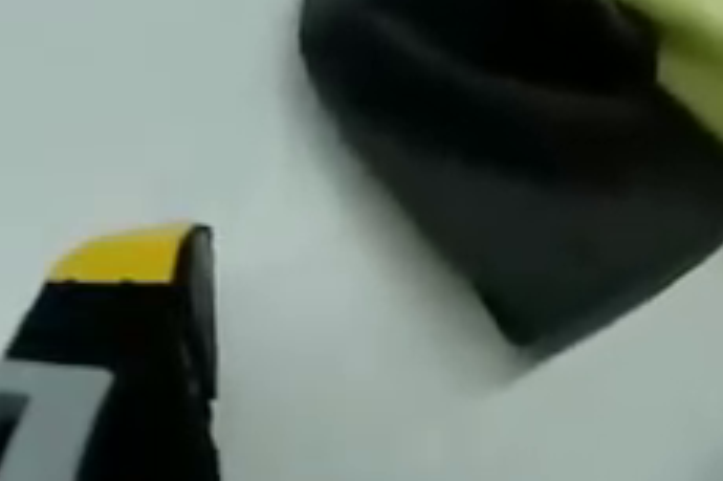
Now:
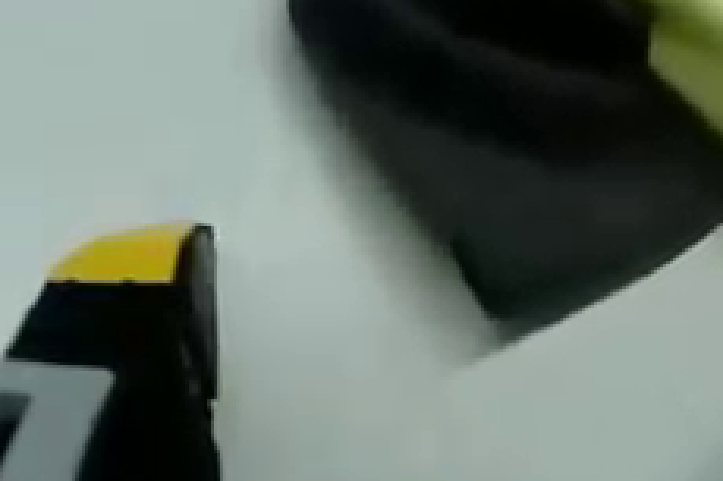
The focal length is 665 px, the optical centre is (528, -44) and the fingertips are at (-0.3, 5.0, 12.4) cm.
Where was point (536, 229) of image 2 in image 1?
[551, 253]
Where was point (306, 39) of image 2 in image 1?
[317, 75]
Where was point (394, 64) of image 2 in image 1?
[405, 99]
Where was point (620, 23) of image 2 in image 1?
[628, 44]
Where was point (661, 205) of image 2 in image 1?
[671, 223]
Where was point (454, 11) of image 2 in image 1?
[462, 42]
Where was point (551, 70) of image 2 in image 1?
[559, 95]
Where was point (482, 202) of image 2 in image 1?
[498, 231]
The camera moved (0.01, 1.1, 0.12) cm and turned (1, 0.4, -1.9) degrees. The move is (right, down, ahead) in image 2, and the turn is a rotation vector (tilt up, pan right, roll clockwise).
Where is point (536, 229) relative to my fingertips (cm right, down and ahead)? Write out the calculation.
Same point in image 1: (551, 253)
Lens distortion: too large to triangulate
Depth by eye ≈ 15.2 cm
Right of the camera ≈ 0.2 cm
Down from the camera ≈ 6.6 cm
From the fingertips = (right, down, depth) − fingertips = (0.2, 6.6, 15.2) − (-0.3, 5.0, 12.4) = (0.5, 1.6, 2.8) cm
Is that point where the fingertips would close? no
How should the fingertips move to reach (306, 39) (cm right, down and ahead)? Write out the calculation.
Same point in image 1: (317, 75)
Lens distortion: small
With the camera's turn undone = (317, 75) rotated by (-1, -0.4, 1.9) degrees = (307, 80)
Shift in y = 80 − 39 = 41 px
Pixels from centre = 80 − (-44) = 124 px
Depth = (focal length × move down − pixels from centre × move ahead) ÷ shift = (665 × 1.1 − 124 × 0.12) ÷ 41 = (731.5 − 14.88) ÷ 41 = 716.62 ÷ 41 = 17.5 cm
Right of the camera ≈ -6.1 cm
Down from the camera ≈ 2.3 cm
From the fingertips = (right, down, depth) − fingertips = (-6.1, 2.3, 17.5) − (-0.3, 5.0, 12.4) = (-5.8, -2.7, 5.1) cm
Is that point where the fingertips would close? no
